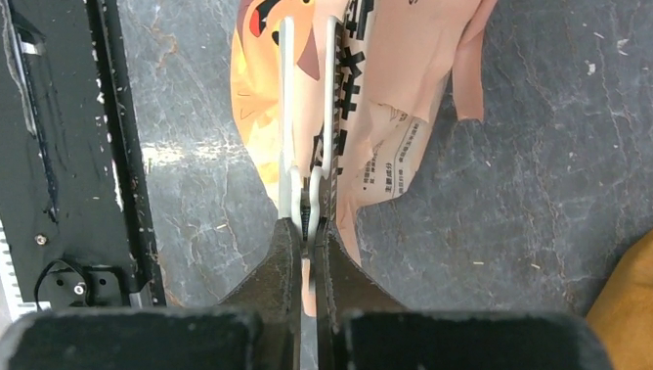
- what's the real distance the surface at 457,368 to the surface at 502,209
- 337 mm.
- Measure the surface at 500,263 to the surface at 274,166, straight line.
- 226 mm.
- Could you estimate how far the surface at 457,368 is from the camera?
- 32 mm.
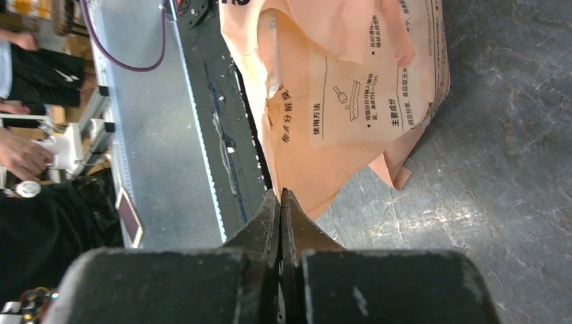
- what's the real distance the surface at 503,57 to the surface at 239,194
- 340 mm.
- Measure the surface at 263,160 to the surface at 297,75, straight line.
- 262 mm.
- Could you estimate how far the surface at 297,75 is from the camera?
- 142 mm.
